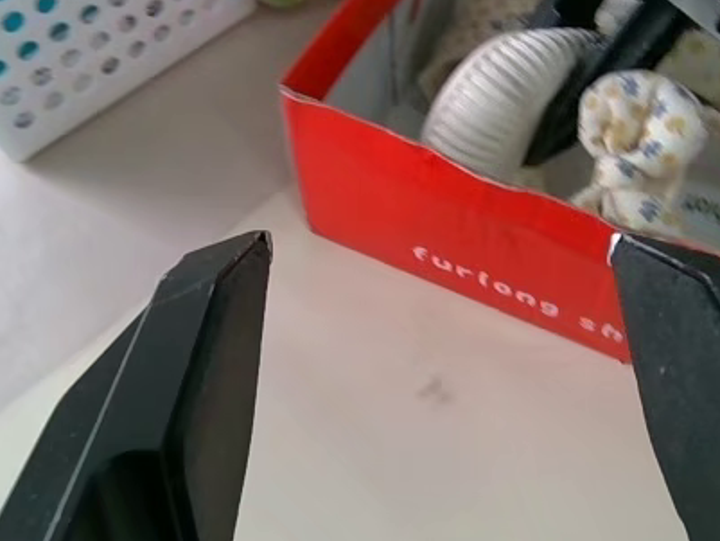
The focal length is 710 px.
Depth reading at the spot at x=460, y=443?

24.5 cm

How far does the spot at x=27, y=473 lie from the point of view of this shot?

6.5 cm

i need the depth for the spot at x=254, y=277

9.2 cm

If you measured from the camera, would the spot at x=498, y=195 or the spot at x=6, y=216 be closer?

the spot at x=498, y=195

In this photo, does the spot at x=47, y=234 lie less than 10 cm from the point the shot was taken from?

no

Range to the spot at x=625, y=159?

21.1 cm

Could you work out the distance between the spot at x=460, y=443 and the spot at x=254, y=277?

17.0 cm

